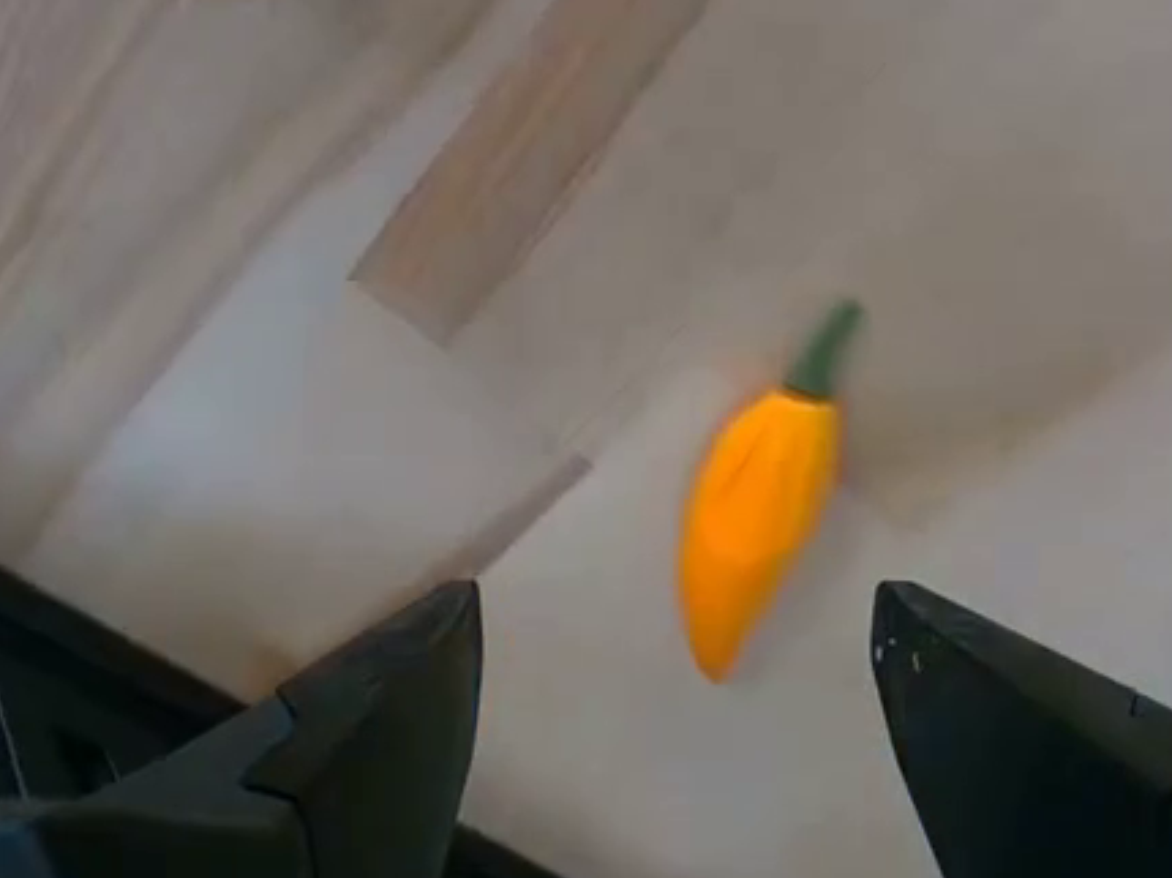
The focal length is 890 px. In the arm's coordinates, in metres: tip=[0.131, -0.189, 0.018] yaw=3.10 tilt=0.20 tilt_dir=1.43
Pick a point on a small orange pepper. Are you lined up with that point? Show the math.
Small orange pepper: at (761, 516)
Going straight down, the gripper lands at: (679, 504)
Gap right in the image ≈ 0.012 m
Gap up in the image ≈ 0.001 m
Image right, in the arm's axes = (cos(yaw), sin(yaw)) = (cos(3.10), sin(3.10)) = (-0.999, 0.042)
Image up, in the arm's axes = (-sin(yaw), cos(yaw)) = (-0.042, -0.999)
Move = gap right × image right + gap up × image up = 0.012 × (-0.999, 0.042) + 0.001 × (-0.042, -0.999) = (-0.012, 0.000) m
Target = tip + move = (0.131, -0.189) + (-0.012, 0.000) = (0.119, -0.189) m
Length of the move = √((-0.012)² + 0.000²) = 0.012 m
Lined up (within 0.02 m)? 0.012 < 0.02, so yes
